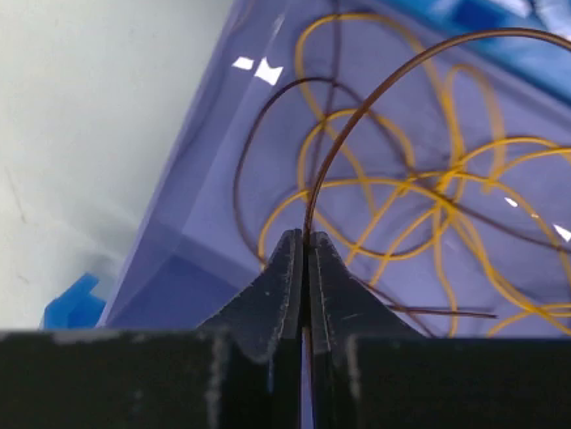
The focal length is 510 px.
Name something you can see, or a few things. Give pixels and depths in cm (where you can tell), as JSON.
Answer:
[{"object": "thin dark brown cable", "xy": [410, 64]}, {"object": "purple bin", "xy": [188, 221], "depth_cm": 26.8}]

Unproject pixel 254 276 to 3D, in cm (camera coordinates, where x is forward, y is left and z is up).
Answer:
(27.3, 1.6, -3.2)

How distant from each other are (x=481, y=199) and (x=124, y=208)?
7.16 inches

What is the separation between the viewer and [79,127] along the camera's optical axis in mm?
265

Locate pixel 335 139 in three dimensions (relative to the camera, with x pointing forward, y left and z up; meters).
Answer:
(0.230, -0.023, 0.034)

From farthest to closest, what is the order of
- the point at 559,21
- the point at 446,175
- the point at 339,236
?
the point at 339,236 → the point at 446,175 → the point at 559,21

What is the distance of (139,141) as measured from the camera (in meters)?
0.261

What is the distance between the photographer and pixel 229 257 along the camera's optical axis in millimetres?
271

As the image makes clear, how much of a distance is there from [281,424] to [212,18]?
0.687 feet

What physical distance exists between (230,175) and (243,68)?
5.4cm

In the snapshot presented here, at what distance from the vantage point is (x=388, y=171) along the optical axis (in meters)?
0.235

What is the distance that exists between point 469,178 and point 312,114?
0.077 m

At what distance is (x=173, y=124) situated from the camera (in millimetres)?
254

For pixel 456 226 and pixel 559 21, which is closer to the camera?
pixel 559 21

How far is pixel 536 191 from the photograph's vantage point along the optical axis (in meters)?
0.224

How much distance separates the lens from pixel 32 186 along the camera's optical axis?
28.4 cm

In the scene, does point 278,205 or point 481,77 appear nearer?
point 481,77

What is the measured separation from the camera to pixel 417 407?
3.2 cm
